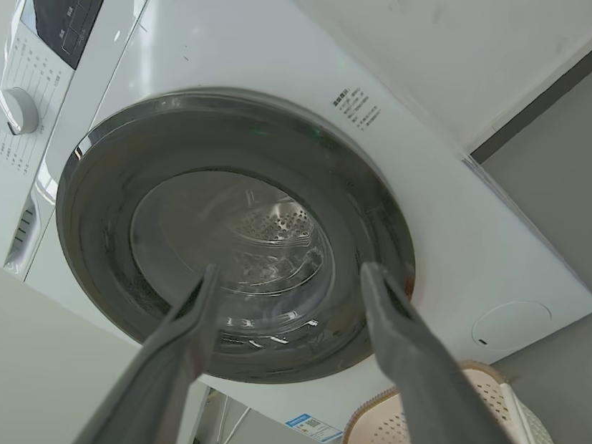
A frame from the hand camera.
Not the length, the width: how wide is the white knob?
=> 4.4 cm
